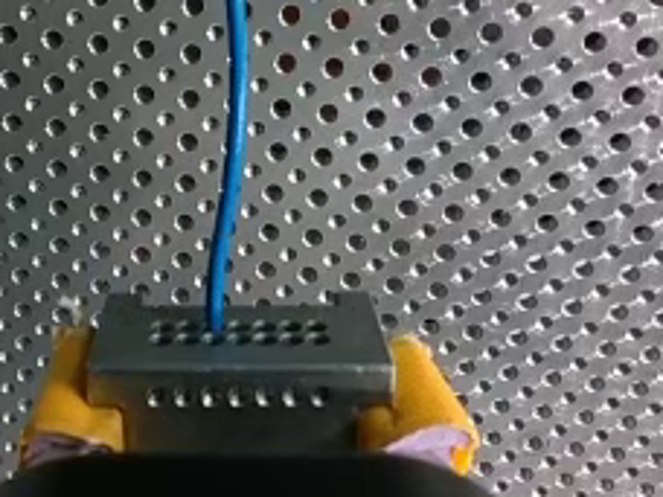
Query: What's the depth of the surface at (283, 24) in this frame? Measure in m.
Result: 0.358
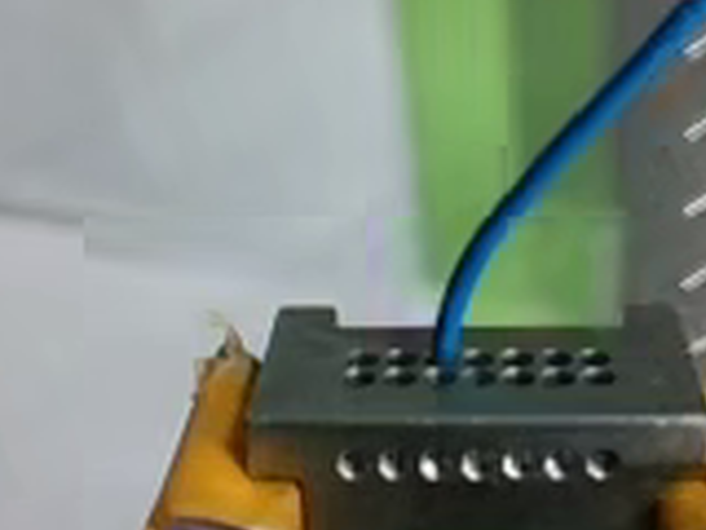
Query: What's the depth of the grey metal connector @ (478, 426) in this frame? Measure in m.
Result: 0.137
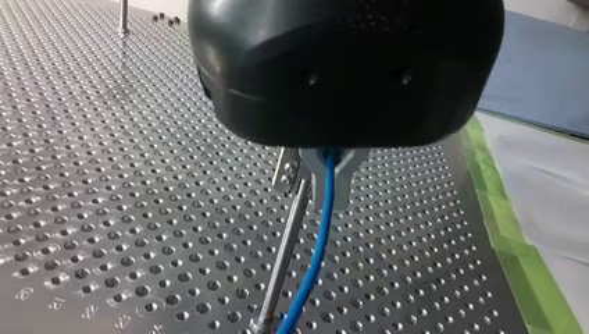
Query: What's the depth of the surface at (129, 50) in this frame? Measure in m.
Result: 0.615
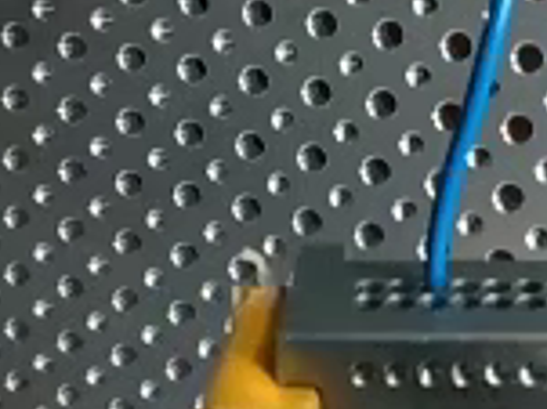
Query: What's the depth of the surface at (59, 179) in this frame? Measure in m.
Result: 0.362
